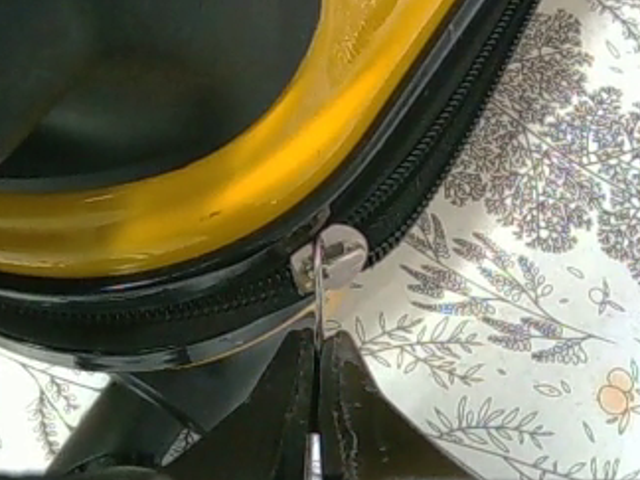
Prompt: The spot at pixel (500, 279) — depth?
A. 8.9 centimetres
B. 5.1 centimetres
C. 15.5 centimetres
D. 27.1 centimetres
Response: D

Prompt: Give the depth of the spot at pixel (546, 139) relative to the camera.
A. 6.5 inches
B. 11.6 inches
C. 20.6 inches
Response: B

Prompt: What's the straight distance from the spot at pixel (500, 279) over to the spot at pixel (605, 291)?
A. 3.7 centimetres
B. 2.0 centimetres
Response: A

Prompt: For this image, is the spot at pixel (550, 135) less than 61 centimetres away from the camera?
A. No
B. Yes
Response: B

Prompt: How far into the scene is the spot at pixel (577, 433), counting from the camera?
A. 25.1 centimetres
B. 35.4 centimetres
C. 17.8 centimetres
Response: A

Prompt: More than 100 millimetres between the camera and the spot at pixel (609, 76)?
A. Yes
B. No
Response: A

